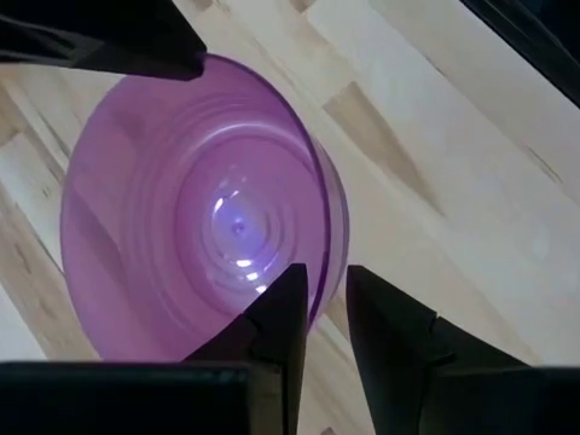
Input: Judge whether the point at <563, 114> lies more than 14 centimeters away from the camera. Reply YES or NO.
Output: YES
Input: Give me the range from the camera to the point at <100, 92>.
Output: The point at <100, 92> sits about 31.5 centimeters away.
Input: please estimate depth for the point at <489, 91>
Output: 28.1 centimeters or so.
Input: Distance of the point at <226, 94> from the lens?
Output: 15.4 centimeters.
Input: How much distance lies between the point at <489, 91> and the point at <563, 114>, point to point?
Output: The distance is about 5.2 centimeters.
